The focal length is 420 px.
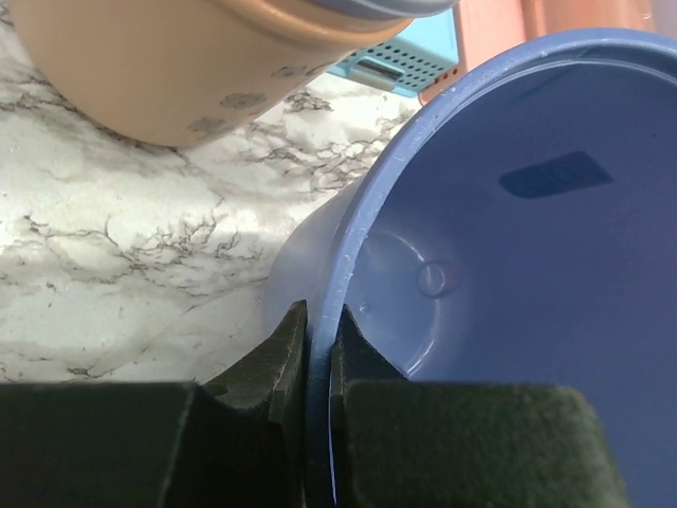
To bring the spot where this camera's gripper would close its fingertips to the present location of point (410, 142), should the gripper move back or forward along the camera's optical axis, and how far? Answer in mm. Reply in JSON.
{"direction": "back", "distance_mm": 32}

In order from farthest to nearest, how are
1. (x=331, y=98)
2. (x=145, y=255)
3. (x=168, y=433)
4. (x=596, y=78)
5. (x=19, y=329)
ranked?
(x=331, y=98) > (x=145, y=255) > (x=19, y=329) > (x=596, y=78) > (x=168, y=433)

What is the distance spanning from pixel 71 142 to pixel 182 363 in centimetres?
20.6

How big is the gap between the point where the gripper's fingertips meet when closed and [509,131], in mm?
129

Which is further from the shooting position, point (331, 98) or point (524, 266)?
point (331, 98)

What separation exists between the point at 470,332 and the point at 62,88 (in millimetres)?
353

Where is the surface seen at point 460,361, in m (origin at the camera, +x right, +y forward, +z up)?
(0.086, 0.299, -0.074)

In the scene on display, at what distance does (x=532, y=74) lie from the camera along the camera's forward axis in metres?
0.142

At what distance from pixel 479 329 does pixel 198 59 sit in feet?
0.830

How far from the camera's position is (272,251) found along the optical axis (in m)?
0.439

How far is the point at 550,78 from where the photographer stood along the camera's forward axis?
0.500 feet

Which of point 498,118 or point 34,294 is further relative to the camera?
point 34,294

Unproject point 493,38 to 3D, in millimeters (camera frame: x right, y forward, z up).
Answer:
(229, 620, 333)

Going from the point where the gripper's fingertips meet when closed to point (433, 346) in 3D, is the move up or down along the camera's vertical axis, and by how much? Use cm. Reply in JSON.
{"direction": "down", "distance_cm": 4.6}

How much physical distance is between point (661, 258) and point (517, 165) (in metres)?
0.095

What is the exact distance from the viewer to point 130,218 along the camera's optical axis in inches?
13.95

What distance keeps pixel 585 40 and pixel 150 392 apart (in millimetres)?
159

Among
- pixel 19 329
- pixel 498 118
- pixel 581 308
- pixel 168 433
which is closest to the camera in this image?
pixel 168 433

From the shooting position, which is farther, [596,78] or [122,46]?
[122,46]

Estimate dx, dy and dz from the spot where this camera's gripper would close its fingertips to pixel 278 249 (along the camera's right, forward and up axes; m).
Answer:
(-0.061, 0.295, 0.029)

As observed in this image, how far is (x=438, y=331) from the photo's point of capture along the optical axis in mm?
310

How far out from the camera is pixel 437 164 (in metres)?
0.230

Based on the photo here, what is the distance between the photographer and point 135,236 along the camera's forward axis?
0.356 meters

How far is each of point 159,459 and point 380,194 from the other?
93 millimetres

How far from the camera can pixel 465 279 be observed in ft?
1.016

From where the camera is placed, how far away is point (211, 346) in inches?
15.22

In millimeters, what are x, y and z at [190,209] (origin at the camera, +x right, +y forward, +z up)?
(-142, 389, 47)
